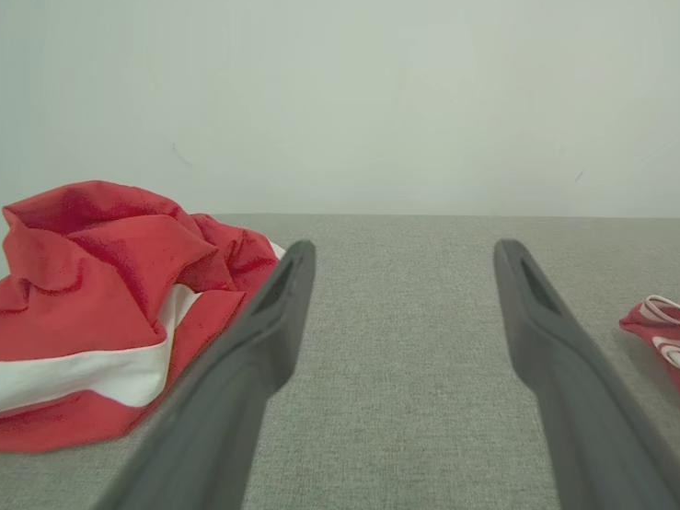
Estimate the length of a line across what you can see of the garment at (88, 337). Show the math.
Real size ≈ 10.2 cm
Edge pixels: (8, 265), (158, 400)
Size in the image = sqrt((158 - 8)^2 + (400 - 265)^2) = 202 px
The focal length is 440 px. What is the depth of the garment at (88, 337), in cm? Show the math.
Distance = focal length * real size / size in the image = 440 * 10.2 / 202 = 22.2 cm
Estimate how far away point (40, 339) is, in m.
0.214
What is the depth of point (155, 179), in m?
0.648
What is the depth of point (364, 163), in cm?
64.3
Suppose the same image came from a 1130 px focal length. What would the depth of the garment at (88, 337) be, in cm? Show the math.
Distance = focal length * real size / size in the image = 1130 * 10.2 / 202 = 57.1 cm
